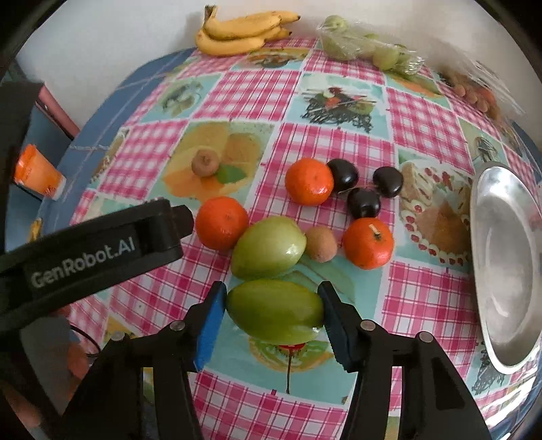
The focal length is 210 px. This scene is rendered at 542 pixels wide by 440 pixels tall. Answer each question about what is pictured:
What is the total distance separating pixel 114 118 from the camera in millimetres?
292

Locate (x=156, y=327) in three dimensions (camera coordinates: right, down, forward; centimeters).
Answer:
(-9.8, 8.2, 14.7)

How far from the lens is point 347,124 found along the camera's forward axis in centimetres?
18.9

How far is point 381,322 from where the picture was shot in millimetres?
127

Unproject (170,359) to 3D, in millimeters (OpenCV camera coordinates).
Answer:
(-33, 42, 54)

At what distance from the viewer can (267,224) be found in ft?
0.43

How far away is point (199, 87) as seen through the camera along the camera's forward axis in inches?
10.11

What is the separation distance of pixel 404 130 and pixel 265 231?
20.0 centimetres

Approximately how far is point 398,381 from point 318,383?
0.216 feet

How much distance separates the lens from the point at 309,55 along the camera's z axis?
25.6cm

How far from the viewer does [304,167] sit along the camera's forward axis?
143mm

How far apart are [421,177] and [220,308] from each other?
0.673 ft

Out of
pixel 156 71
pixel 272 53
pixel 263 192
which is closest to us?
pixel 263 192

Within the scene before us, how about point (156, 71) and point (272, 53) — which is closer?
point (272, 53)

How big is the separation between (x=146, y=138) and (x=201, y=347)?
0.29m

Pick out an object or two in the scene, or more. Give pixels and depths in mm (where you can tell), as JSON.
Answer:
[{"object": "tabletop", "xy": [257, 91], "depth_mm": 227}, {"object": "steel plate", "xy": [505, 257]}]

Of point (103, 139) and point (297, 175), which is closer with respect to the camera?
point (297, 175)

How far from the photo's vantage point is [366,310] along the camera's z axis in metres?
0.13
